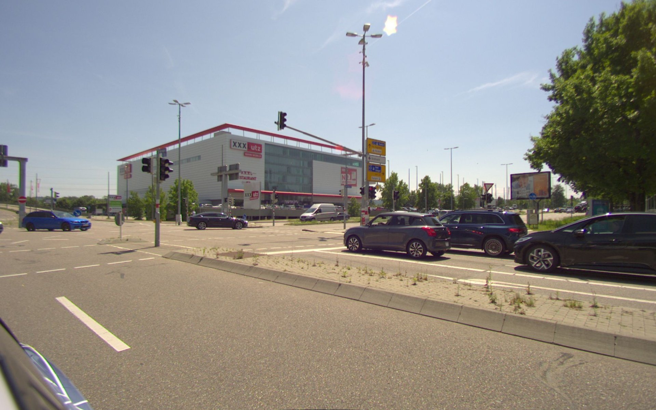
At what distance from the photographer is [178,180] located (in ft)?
203

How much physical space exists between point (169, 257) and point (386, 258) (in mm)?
6401

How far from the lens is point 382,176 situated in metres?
23.5

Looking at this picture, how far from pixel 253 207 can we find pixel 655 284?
5159 cm

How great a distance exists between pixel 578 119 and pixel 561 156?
2.99m

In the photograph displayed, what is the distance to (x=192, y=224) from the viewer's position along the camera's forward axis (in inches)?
1025

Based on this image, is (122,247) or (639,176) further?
(639,176)

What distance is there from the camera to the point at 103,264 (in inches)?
345

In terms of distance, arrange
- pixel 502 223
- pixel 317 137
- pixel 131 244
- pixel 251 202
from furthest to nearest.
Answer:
pixel 251 202
pixel 317 137
pixel 131 244
pixel 502 223

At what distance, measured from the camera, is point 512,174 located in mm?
37346

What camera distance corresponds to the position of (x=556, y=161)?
78.3 ft

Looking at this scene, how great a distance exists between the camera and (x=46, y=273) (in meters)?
7.50

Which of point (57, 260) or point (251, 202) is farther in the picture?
point (251, 202)

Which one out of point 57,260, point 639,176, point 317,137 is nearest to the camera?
point 57,260

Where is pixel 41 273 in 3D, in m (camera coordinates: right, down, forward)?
(-6.21, 1.49, 7.51)

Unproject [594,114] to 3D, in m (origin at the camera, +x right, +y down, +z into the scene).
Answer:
(15.72, -5.04, 19.71)

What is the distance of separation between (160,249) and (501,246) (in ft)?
38.7

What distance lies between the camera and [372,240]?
11.7 meters

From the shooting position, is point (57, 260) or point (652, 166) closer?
point (57, 260)

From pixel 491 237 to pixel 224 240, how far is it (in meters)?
11.6

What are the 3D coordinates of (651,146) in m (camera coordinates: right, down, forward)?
(19.38, -3.27, 20.13)

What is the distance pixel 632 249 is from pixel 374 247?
6609 mm

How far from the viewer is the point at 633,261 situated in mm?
7567
